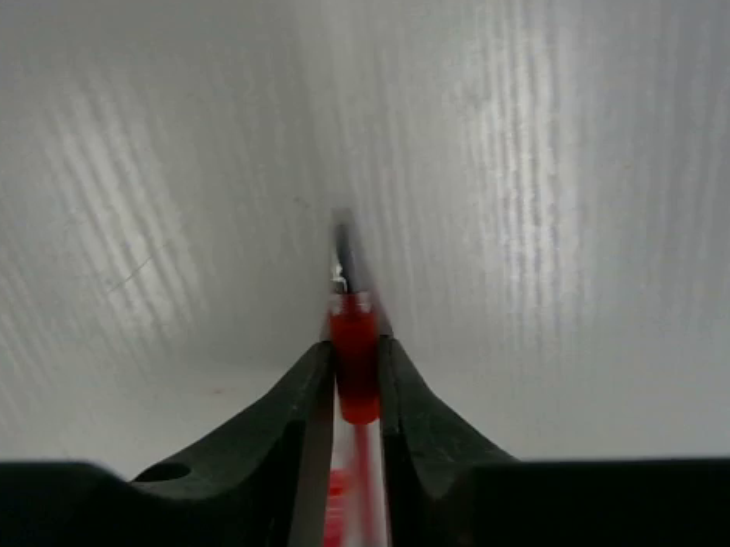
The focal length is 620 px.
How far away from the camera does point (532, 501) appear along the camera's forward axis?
3.8 centimetres

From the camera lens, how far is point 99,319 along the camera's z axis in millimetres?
145

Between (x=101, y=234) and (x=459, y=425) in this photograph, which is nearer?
(x=459, y=425)

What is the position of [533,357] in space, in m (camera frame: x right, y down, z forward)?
(0.043, 0.021, 0.155)

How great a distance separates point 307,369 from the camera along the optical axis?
0.137 metres

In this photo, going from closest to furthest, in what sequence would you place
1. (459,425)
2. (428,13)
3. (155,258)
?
(459,425)
(428,13)
(155,258)

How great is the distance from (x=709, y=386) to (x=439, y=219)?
9.1 cm

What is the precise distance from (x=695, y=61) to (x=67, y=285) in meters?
0.143

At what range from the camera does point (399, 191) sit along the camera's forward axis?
0.433 feet

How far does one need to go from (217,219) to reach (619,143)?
88mm

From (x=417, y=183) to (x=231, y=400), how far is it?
0.060m

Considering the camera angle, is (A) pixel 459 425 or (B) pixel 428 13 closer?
(A) pixel 459 425

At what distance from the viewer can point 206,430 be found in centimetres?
8.8

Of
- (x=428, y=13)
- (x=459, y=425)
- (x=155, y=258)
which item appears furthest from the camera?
(x=155, y=258)

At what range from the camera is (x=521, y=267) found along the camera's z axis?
0.466 ft

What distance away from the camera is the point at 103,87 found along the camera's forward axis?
12.0 centimetres

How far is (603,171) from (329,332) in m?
0.072

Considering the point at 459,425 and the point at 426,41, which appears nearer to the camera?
the point at 459,425

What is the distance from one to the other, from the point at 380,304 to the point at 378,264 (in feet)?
0.035

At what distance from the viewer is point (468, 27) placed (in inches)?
4.59

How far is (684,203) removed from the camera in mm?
136

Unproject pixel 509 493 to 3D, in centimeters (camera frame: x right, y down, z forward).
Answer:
(0.9, 1.4, 3.9)

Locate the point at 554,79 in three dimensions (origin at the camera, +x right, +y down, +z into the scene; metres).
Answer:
(0.038, -0.039, 0.122)
